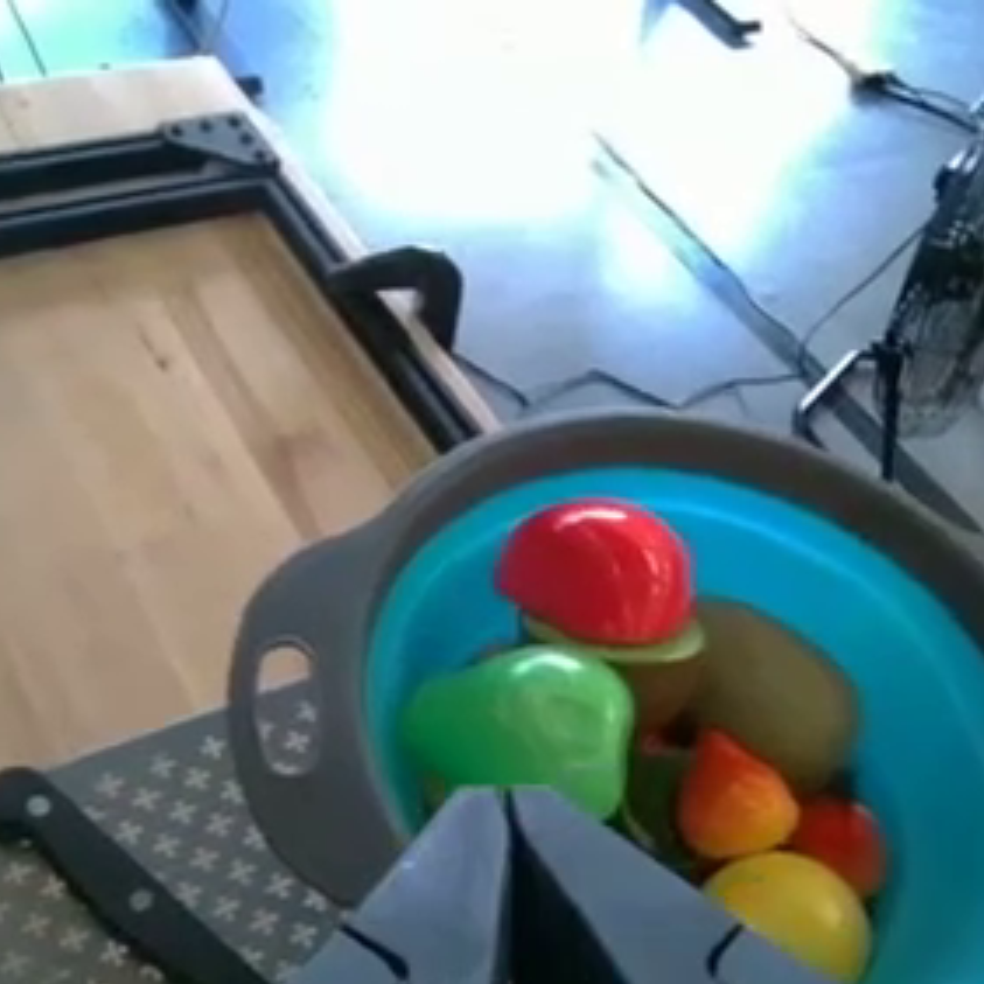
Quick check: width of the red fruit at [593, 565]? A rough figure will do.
53 mm.
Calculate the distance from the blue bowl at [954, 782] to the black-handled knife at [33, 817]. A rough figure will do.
255 mm.
